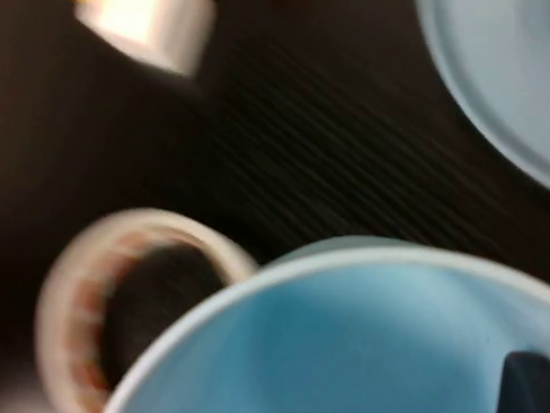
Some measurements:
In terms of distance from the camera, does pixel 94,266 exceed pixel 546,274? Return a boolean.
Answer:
true
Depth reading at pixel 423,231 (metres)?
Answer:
0.248 m
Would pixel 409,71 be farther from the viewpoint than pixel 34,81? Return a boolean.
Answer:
false
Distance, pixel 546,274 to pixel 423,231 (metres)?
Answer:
0.044 m
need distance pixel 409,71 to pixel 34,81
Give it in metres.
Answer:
0.174 m
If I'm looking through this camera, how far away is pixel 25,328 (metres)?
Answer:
0.299 m
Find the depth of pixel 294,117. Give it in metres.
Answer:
0.272 m
